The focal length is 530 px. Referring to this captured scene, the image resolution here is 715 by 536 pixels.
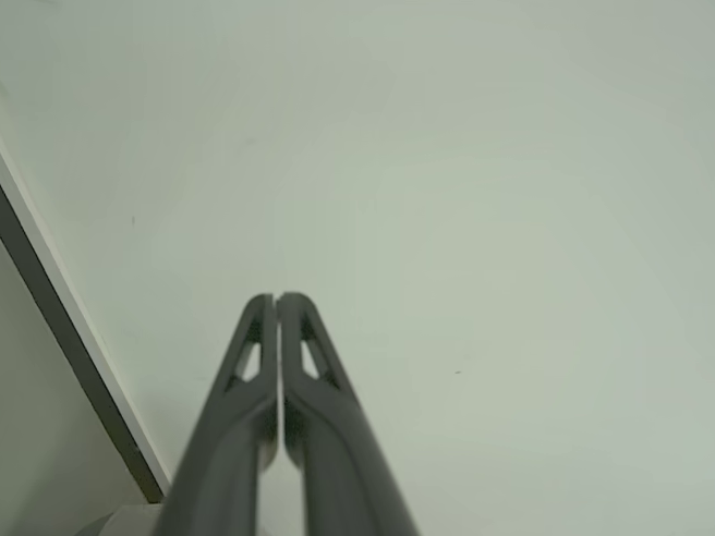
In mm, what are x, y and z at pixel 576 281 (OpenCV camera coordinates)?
(283, 18, 749)

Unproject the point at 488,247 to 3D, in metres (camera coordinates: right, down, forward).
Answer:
(0.166, -0.026, 0.717)

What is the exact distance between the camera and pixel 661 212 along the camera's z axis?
2.305ft

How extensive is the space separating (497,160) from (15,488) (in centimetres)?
74.4

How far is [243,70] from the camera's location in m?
0.58

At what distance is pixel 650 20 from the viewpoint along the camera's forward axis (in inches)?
23.25

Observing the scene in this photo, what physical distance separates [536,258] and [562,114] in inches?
7.31

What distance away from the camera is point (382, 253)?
0.71m

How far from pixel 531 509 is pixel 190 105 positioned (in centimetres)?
88.6

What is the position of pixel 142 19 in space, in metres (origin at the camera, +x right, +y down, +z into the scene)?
(-0.233, -0.274, 0.546)

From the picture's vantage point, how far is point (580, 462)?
927 millimetres

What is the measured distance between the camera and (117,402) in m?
0.81

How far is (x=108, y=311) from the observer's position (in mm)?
741

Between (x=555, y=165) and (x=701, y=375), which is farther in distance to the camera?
(x=701, y=375)

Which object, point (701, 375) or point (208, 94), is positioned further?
point (701, 375)

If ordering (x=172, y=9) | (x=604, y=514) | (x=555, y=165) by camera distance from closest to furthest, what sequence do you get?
(x=172, y=9) → (x=555, y=165) → (x=604, y=514)

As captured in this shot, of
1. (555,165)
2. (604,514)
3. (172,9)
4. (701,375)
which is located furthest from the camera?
(604,514)

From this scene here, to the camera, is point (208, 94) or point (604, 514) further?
point (604, 514)

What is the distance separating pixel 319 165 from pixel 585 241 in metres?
0.35

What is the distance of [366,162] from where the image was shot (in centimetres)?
65.0

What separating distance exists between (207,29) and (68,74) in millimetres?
176

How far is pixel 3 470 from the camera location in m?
0.61

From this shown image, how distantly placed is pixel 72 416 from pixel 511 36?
0.80 metres
